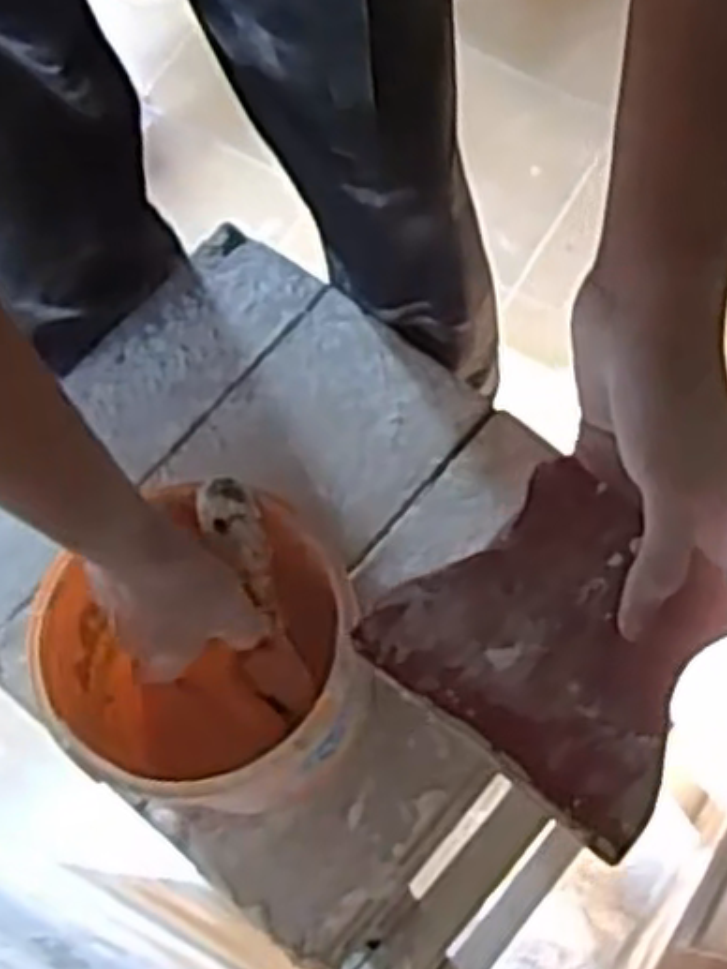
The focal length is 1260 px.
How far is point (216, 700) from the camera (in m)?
0.653
